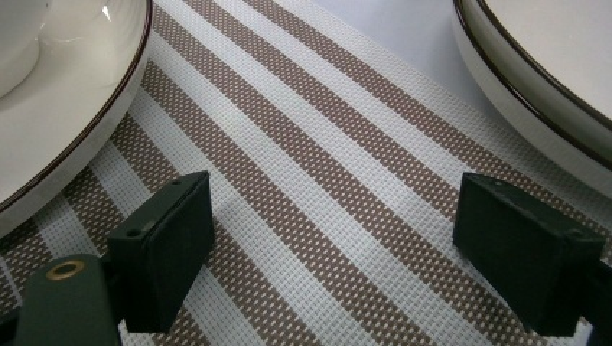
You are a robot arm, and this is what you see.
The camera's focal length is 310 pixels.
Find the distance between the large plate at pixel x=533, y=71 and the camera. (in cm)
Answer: 8.3 centimeters
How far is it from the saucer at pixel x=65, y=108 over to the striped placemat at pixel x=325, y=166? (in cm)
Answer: 9.9 centimeters
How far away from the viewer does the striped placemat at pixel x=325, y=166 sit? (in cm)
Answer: 11.3 centimeters
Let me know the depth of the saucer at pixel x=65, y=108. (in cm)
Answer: 11.5 centimeters
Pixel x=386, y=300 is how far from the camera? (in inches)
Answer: 3.6 inches
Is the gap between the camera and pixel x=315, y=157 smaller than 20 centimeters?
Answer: yes
